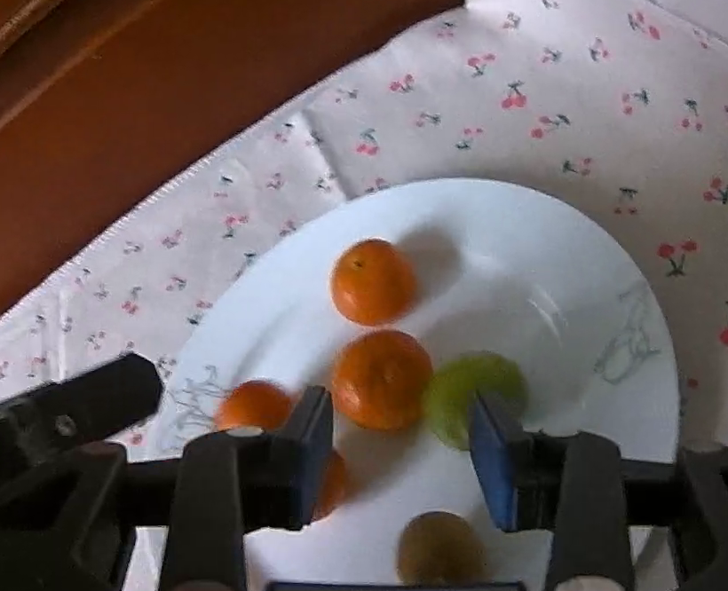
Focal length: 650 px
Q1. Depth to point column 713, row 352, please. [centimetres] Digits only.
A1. 18.7

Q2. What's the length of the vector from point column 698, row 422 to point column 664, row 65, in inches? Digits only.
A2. 5.5

